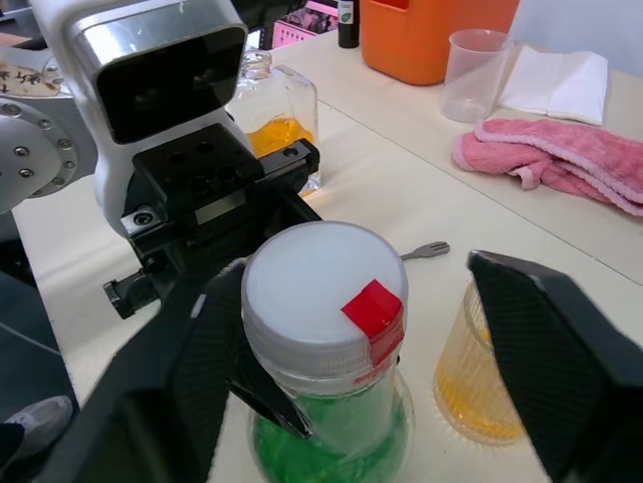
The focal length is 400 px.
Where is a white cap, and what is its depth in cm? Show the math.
Location: (313, 267)
Opposite edges: (325, 221), (325, 392)
Span in the image = 392 − 221 = 171 px
Actual span ≈ 4.0 cm
Distance = focal length × actual span ÷ span in the image = 400 × 4.0 ÷ 171 = 9.4 cm
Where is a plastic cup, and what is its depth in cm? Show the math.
Location: (478, 55)
Opposite edges: (471, 122), (482, 29)
Span in the image = √((482 − 471)² + (122 − 29)²) = 94 px
Actual span ≈ 11.6 cm
Distance = focal length × actual span ÷ span in the image = 400 × 11.6 ÷ 94 = 49.4 cm
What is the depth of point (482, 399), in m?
0.213
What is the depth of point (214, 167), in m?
0.133
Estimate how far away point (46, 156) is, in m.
0.186
